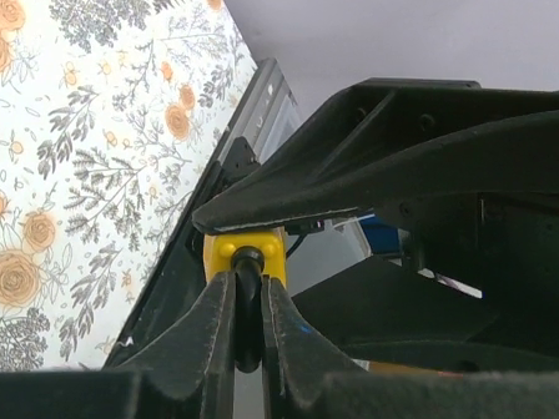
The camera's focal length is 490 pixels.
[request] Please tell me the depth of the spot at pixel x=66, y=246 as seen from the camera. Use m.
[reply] 0.383
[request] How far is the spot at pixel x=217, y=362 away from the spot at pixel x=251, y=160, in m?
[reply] 0.580
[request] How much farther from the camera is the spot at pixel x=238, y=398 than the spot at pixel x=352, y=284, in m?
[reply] 0.365
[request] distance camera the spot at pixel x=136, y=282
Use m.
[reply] 0.444
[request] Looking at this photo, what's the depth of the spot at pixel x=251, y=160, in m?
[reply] 0.655
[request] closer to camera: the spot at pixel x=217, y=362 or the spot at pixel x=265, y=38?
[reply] spot at pixel x=217, y=362
